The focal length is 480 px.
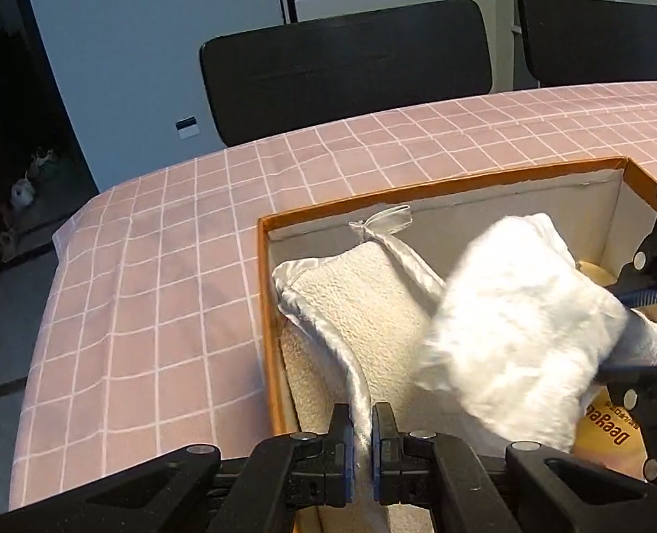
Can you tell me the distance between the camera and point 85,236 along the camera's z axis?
0.47 meters

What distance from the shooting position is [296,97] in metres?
0.59

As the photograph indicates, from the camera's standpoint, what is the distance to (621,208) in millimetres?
225

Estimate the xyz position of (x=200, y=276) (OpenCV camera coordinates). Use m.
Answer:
(-0.105, 0.007, 0.381)

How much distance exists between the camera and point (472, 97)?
1.944 ft

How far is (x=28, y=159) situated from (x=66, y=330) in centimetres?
275.3

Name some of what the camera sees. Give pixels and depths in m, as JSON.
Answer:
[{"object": "box", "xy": [448, 188], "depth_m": 0.229}]

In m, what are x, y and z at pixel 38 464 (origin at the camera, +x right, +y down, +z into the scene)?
(-0.198, 0.127, 0.255)

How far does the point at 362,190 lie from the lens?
1.455 ft

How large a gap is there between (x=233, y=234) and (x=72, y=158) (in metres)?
2.85

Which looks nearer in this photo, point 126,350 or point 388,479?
point 388,479

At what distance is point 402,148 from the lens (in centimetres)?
50.0

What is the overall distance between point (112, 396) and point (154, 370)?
3.6 cm

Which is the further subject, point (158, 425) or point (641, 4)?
point (641, 4)

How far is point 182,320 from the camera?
0.34 metres

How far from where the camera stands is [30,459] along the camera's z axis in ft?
0.85

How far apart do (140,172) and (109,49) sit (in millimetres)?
514

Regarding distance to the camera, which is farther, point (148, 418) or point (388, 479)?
point (148, 418)
